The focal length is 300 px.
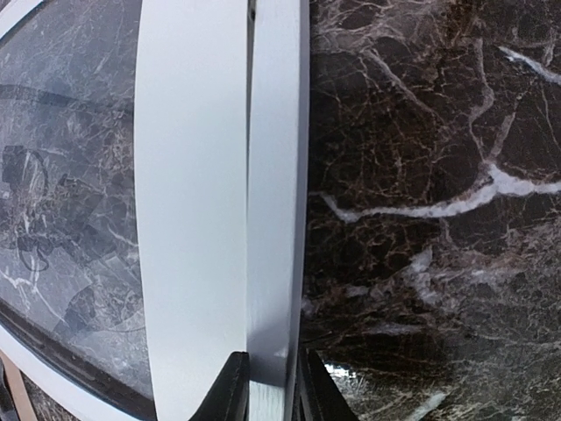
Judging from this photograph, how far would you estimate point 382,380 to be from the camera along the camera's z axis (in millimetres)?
95

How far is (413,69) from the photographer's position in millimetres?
84

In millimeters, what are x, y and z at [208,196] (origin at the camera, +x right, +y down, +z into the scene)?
(-23, -5, 106)

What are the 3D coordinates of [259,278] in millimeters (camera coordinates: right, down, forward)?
(-4, 21, 91)

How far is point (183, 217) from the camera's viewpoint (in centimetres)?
11.2

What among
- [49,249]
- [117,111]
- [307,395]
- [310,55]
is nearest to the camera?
[307,395]

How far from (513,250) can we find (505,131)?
0.040 metres

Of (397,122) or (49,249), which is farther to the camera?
(49,249)

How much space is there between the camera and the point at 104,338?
14.3cm

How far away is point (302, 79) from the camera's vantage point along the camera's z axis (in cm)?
8.9

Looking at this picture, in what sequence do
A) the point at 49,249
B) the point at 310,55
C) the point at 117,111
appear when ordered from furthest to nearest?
the point at 49,249 > the point at 117,111 > the point at 310,55

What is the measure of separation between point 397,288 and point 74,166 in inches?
6.50

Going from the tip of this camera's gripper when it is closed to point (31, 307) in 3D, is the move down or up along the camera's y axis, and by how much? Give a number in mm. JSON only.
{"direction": "down", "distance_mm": 24}

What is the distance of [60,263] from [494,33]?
0.790 feet

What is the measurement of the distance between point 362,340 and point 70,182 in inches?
6.42

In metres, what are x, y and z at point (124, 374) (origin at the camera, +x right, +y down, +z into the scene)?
(-0.085, 0.094, 0.141)

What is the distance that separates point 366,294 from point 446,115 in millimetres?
65

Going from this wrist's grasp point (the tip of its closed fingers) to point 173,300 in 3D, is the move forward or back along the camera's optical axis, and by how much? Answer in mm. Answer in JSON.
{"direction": "forward", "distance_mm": 25}

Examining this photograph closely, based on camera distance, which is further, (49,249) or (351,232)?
(49,249)

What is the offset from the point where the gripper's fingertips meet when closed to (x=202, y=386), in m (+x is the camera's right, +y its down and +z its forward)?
(-0.032, 0.027, 0.024)

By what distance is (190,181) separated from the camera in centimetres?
10.9

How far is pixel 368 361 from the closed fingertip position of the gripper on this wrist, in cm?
3.5

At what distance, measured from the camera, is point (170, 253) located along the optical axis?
0.116 meters

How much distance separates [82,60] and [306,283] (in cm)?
16.7

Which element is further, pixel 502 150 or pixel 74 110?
pixel 74 110

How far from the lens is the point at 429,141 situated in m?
0.085

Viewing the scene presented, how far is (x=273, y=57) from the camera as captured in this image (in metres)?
0.087
